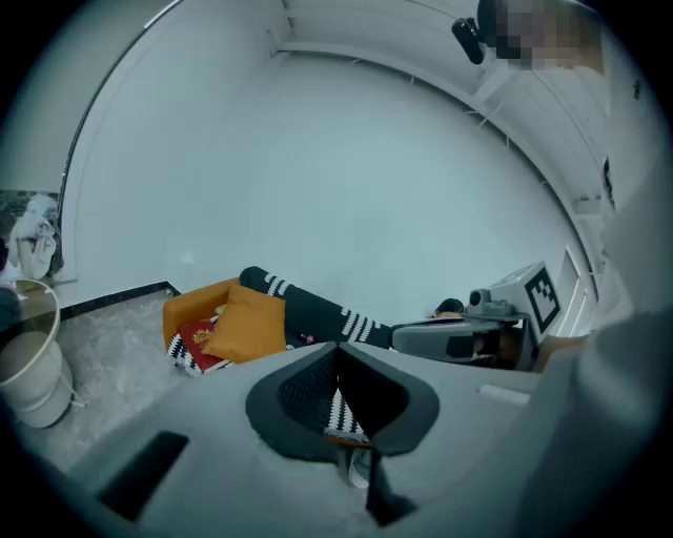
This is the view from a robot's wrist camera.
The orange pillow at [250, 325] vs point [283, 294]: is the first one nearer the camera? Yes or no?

yes

